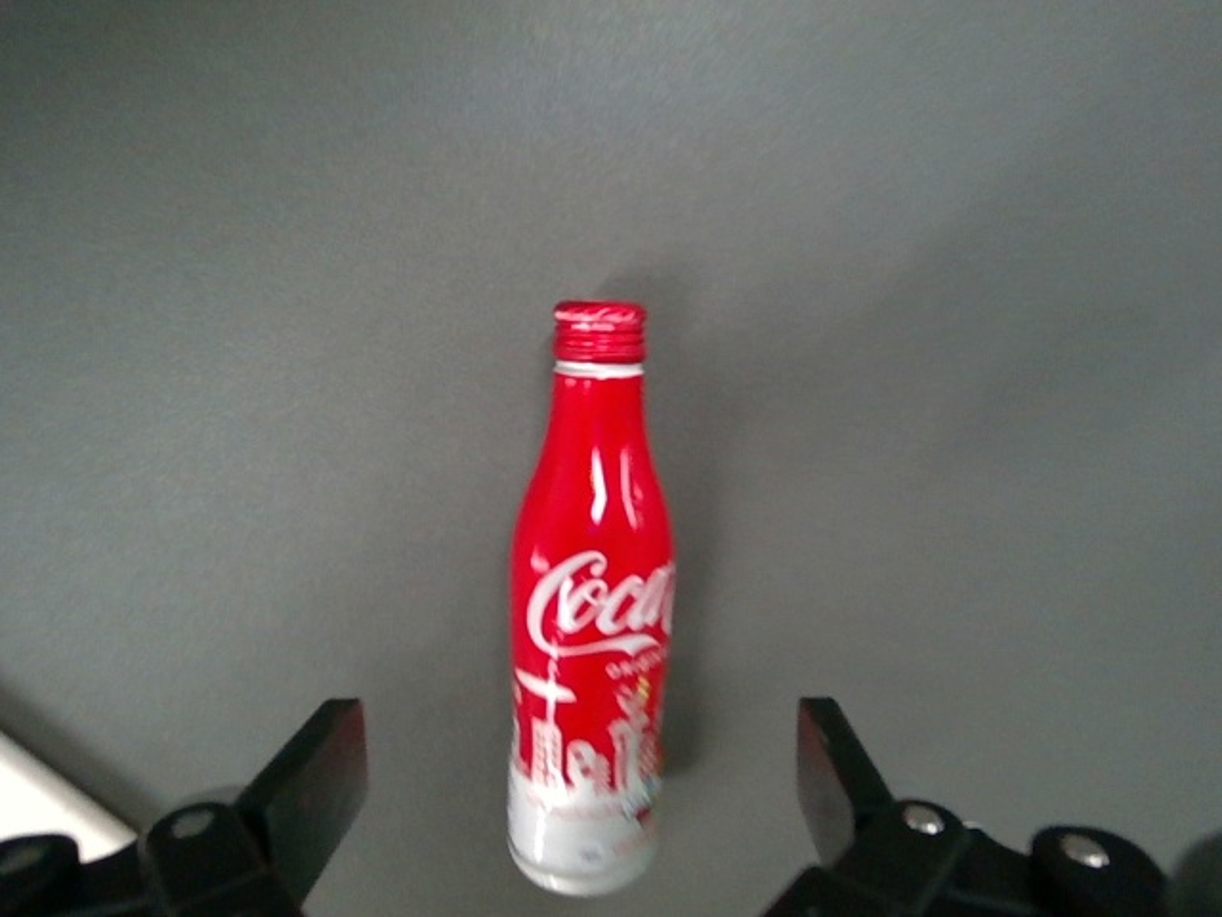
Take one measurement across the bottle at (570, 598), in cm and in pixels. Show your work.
Actual span ≈ 4.6 cm
Edge pixels: (510, 597), (672, 600)
Span in the image = √((672 - 510)² + (600 - 597)²) = 162 px
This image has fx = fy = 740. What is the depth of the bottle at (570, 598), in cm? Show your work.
Depth = focal length · actual span / span in the image = 740 · 4.6 / 162 = 21.0 cm
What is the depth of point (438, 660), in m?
0.26
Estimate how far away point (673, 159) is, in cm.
23.3
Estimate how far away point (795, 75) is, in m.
0.23
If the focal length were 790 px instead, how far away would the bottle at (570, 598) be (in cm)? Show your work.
Depth = focal length · actual span / span in the image = 790 · 4.6 / 162 = 22.4 cm
